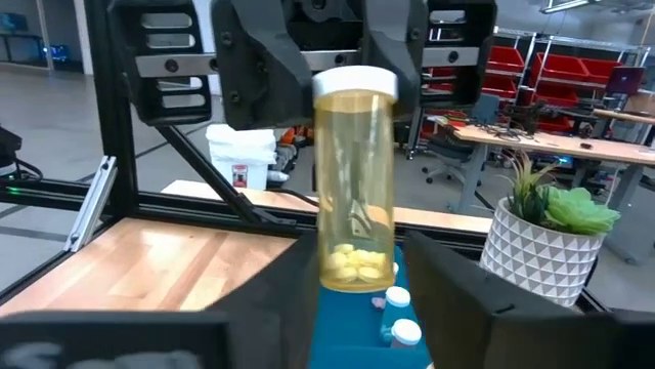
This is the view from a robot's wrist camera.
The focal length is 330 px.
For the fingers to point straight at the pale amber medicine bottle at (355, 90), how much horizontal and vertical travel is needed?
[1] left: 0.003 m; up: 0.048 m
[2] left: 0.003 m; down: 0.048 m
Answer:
1
